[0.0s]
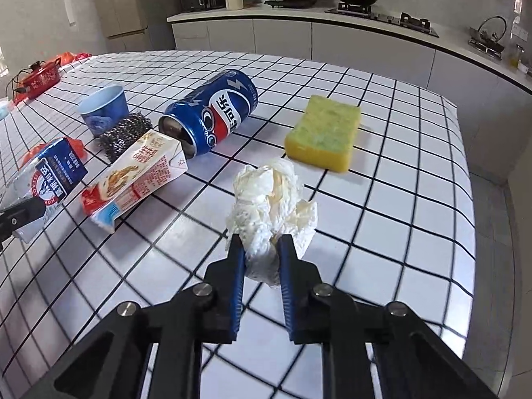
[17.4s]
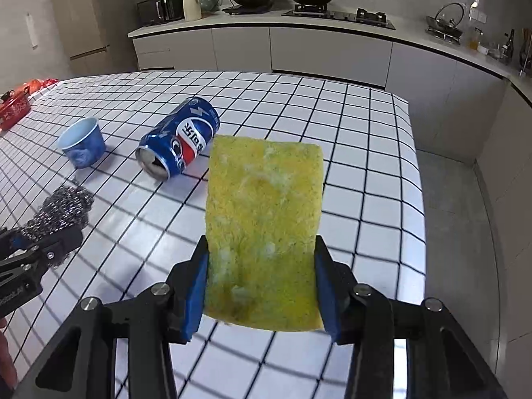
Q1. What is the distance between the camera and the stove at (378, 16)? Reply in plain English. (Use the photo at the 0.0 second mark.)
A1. Roughly 1216 mm.

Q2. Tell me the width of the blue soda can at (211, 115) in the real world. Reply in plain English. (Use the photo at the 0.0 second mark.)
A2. It measures about 60 mm.

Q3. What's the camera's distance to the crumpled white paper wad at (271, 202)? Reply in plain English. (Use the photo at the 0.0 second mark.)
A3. I'd estimate 126 mm.

